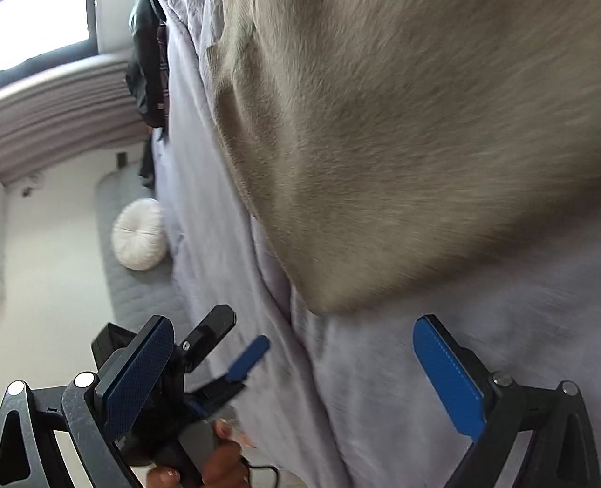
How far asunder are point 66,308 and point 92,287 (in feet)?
0.768

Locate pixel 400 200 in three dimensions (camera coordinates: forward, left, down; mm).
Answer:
(95, -35, -15)

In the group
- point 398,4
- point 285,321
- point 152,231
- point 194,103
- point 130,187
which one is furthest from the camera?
point 130,187

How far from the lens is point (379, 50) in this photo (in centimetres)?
7.8

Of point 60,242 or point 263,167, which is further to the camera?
point 60,242

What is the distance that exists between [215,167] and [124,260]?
1.280m

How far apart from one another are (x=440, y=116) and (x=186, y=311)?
1.442 meters

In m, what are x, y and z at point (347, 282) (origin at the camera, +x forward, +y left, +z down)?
(0.144, -0.024, 0.020)

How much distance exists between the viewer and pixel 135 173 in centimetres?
158.6

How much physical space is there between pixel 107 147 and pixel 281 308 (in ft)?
7.653

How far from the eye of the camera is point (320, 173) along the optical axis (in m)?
0.134

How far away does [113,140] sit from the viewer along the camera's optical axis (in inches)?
70.76

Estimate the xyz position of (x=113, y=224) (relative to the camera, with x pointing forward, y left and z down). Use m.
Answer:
(1.440, 1.104, -0.108)

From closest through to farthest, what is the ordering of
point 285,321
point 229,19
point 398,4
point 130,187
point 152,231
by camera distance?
1. point 398,4
2. point 229,19
3. point 285,321
4. point 152,231
5. point 130,187

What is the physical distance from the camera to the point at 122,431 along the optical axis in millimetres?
60

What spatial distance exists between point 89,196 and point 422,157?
2201 mm

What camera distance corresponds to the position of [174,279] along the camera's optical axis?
1372 mm

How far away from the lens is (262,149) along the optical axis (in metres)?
0.179

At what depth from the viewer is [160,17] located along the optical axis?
0.499 metres

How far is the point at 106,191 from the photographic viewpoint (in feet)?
5.062

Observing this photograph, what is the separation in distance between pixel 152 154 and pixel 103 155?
0.842 m

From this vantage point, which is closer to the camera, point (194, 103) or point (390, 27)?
point (390, 27)

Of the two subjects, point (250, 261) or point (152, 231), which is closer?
point (250, 261)
